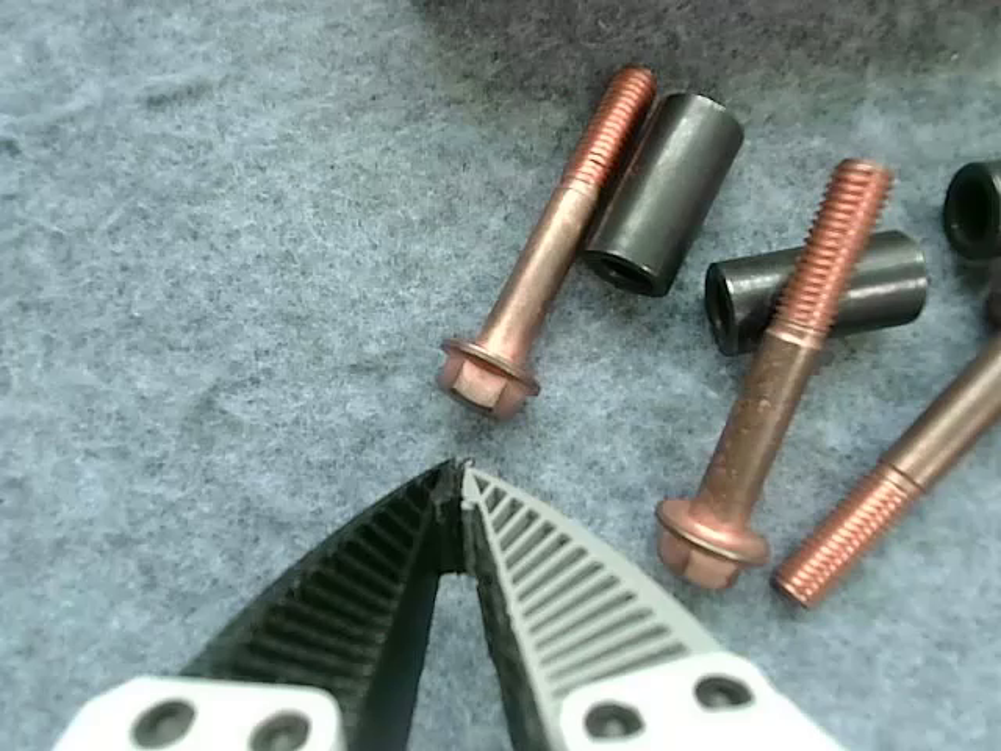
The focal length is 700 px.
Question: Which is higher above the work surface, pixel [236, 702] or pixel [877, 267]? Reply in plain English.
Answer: It's pixel [236, 702].

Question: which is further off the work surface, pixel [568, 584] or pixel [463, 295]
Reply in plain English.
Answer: It's pixel [568, 584].

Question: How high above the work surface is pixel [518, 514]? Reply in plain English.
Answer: Its height is 1.1 inches.

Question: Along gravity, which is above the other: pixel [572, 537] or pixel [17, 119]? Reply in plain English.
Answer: Pixel [572, 537] is higher.

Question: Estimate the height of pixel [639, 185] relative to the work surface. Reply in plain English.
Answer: Its height is 0.6 inches.

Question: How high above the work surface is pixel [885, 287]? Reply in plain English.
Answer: It's 0.6 inches up.

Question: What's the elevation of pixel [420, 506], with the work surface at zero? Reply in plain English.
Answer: It's 0.8 inches up.

